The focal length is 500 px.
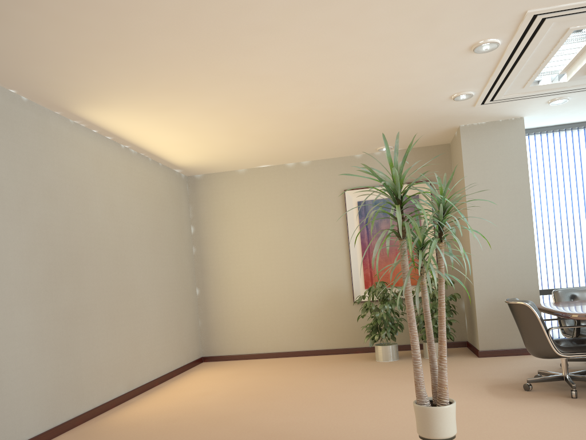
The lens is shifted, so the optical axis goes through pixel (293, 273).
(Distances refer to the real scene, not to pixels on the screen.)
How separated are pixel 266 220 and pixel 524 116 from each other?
390 cm

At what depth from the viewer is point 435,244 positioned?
2871mm

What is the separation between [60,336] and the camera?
4.72 metres

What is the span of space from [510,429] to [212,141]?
4.69m

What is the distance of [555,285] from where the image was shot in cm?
711

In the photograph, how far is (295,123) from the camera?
5.92 m

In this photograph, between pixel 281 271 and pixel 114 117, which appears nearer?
pixel 114 117

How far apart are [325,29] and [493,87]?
7.86ft

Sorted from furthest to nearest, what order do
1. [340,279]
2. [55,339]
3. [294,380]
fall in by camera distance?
1. [340,279]
2. [294,380]
3. [55,339]

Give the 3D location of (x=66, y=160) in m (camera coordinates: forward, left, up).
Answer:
(5.03, 2.26, 1.13)

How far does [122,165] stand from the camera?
615 cm

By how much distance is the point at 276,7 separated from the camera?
3.37 m

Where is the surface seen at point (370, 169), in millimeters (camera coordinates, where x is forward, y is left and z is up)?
(2936, -451, 604)

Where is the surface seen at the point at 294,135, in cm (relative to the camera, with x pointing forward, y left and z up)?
(642, -2, 176)

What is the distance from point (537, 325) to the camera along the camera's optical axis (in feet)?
14.7

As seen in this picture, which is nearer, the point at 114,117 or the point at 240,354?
the point at 114,117

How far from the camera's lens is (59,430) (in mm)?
4551

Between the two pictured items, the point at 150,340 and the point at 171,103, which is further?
the point at 150,340

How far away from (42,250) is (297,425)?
9.07ft

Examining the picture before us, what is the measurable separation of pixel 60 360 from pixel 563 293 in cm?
531

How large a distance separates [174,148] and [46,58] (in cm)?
277

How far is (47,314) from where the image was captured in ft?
14.9

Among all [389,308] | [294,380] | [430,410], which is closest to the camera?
[430,410]
